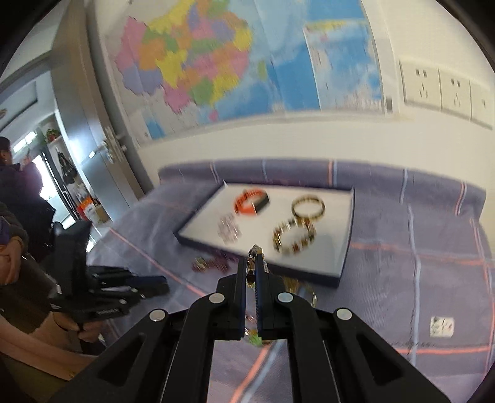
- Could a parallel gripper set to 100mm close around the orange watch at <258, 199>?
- yes
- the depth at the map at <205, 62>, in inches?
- 13.8in or so.
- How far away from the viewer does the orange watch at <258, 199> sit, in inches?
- Roughly 14.3in.
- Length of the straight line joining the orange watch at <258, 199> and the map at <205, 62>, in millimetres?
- The distance is about 371mm.
